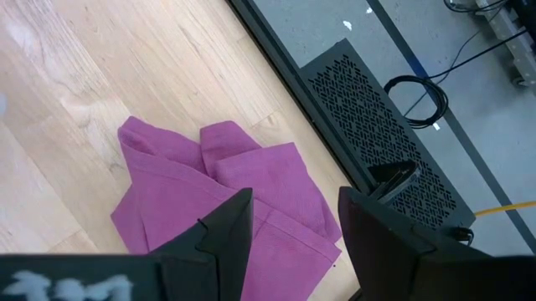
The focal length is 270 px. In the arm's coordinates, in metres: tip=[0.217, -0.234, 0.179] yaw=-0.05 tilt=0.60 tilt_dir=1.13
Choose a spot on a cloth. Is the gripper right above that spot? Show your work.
Cloth: at (210, 192)
Where the gripper would land: (235, 201)
Error right in the image ≈ -0.027 m
Error up in the image ≈ 0.008 m
Image right, in the arm's axes = (cos(yaw), sin(yaw)) = (cos(-0.05), sin(-0.05)) = (0.999, -0.050)
Image up, in the arm's axes = (-sin(yaw), cos(yaw)) = (0.050, 0.999)
Move = error right × image right + error up × image up = -0.027 × (0.999, -0.050) + 0.008 × (0.050, 0.999) = (-0.027, 0.009) m
New position = tip + move = (0.217, -0.234) + (-0.027, 0.009) = (0.190, -0.225) m
Length of the move = √((-0.027)² + 0.009²) = 0.028 m
Lined up (within 0.02 m)? 0.028 ≥ 0.02, so no
